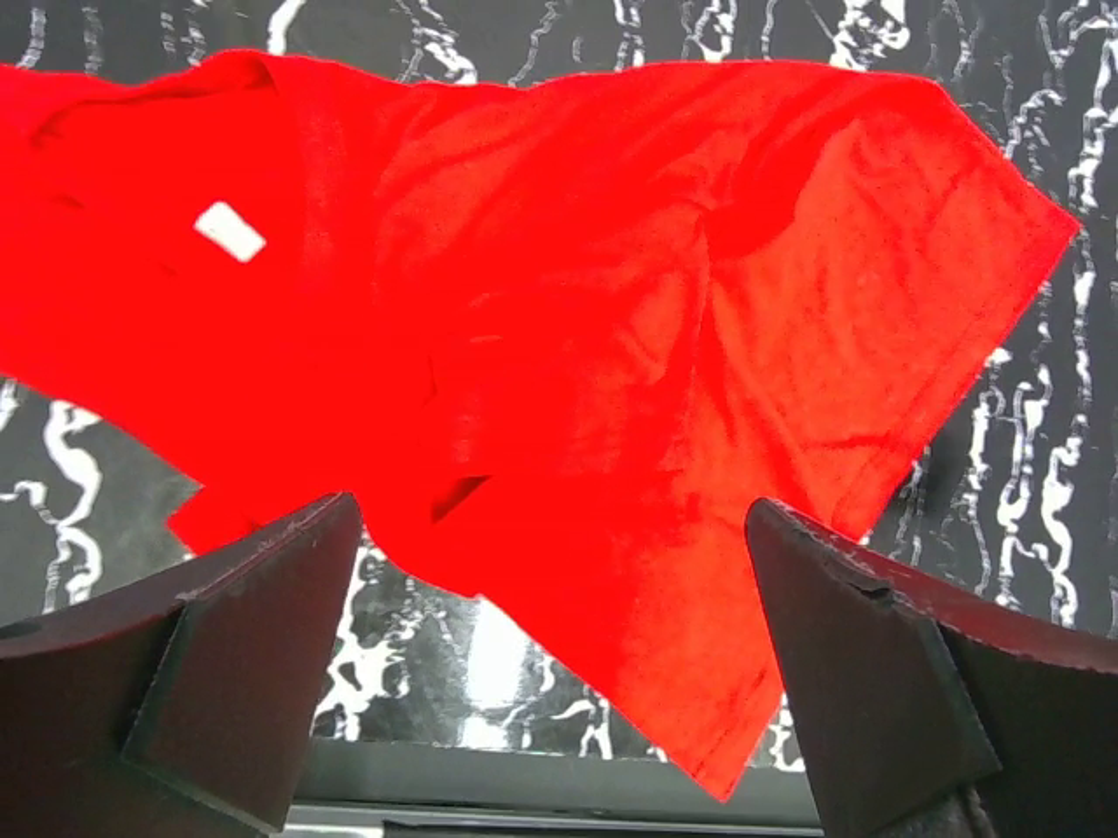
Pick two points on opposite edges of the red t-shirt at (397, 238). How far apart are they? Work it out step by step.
Physical span ≈ 51.9 cm
Endpoints: (51, 75), (901, 476)
Span in pixels = √((901 − 51)² + (476 − 75)²) = 940 px
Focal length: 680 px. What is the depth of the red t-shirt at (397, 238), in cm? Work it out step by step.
Distance = focal length × physical span ÷ span in pixels = 680 × 51.9 ÷ 940 = 37.5 cm
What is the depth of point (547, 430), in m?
0.368
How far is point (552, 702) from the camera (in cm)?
37.2
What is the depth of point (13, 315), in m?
0.313
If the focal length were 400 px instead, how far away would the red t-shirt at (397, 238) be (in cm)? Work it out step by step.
Distance = focal length × physical span ÷ span in pixels = 400 × 51.9 ÷ 940 = 22.1 cm
